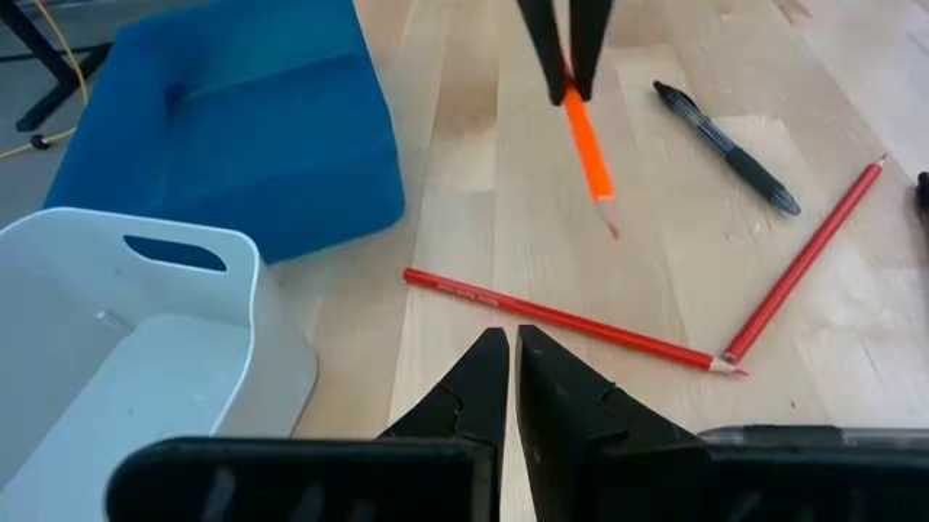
- the black pen at <752, 173> gripper-relative location (inches; count left and up and forward as positive): [-6.1, +0.5, +7.0]
- the thin red pencil at <759, 319> left-right offset (inches; count left as positive): -5.0
- the thin red pencil at <759, 319> camera depth (inches): 8.6
